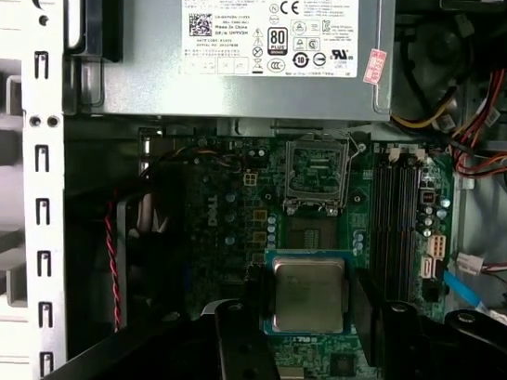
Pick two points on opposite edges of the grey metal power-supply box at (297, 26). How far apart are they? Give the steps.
Actual span ≈ 11.9 cm
Opposite edges: (123, 21), (393, 29)
Span in pixels = √((393 - 123)² + (29 - 21)²) = 270 px
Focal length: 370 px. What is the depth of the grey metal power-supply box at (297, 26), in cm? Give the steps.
Distance from the camera = focal length × actual span / span in pixels = 370 × 11.9 / 270 = 16.3 cm
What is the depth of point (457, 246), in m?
0.327
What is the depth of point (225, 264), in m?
0.314
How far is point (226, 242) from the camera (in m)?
0.312
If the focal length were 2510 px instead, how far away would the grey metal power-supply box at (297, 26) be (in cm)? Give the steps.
Distance from the camera = focal length × actual span / span in pixels = 2510 × 11.9 / 270 = 110.6 cm
